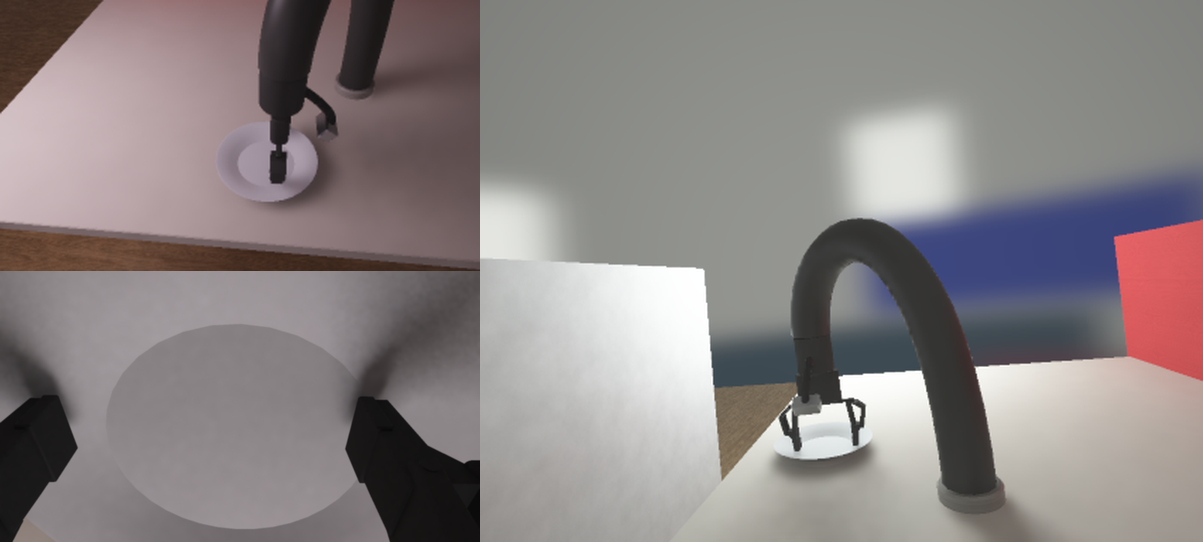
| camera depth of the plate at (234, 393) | 11.2 cm |
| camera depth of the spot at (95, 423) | 12.1 cm |
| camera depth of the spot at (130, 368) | 10.8 cm |
